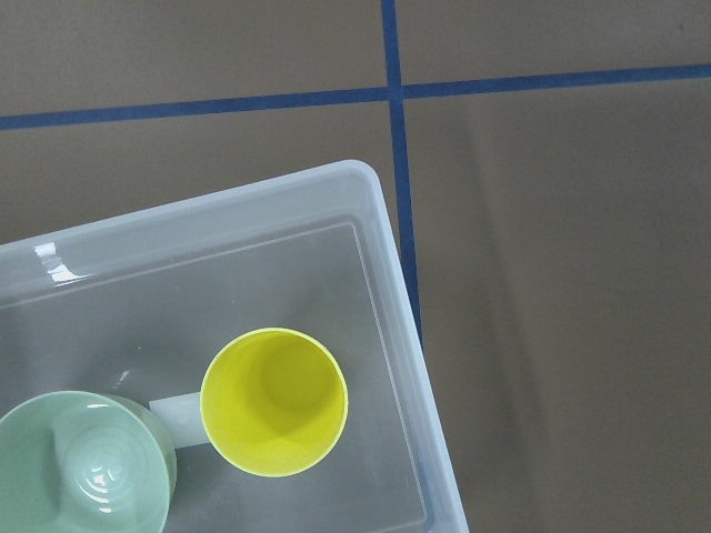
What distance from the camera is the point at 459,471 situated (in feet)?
1.131

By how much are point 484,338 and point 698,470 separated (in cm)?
16.7

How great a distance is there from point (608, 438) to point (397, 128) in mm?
254

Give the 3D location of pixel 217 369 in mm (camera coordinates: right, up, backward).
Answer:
(-75, -54, -281)

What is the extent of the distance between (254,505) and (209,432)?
0.106 metres

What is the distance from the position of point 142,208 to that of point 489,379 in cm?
26.4

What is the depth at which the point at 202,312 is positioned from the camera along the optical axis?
13.80 inches

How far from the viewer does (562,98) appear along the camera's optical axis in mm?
359

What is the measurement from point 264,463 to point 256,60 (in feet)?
0.872

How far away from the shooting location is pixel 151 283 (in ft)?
1.154

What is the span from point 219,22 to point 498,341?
29.5 centimetres

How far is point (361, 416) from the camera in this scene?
346 mm

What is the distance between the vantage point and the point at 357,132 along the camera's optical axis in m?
0.359

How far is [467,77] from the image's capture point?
0.360m

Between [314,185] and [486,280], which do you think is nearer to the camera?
[314,185]

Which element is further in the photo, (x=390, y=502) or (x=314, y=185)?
(x=390, y=502)

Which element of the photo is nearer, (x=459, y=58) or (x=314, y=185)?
(x=314, y=185)

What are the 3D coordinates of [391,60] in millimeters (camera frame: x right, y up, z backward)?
(25, 146, -361)

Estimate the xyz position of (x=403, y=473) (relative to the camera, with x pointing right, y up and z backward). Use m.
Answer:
(0.032, -0.136, -0.343)

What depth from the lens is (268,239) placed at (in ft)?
1.156

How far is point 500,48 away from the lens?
361 millimetres
